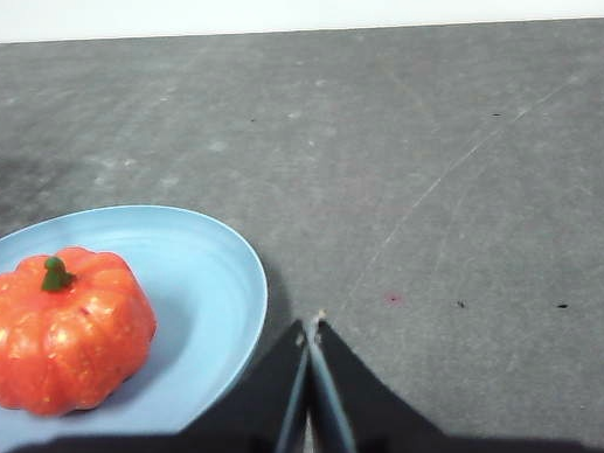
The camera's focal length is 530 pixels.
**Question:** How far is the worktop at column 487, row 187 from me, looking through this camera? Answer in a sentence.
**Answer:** The camera is 15.0 in from the worktop at column 487, row 187.

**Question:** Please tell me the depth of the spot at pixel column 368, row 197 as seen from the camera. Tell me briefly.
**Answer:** Close to 15.1 in.

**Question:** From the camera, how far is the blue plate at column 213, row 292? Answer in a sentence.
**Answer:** It's about 12.1 in away.

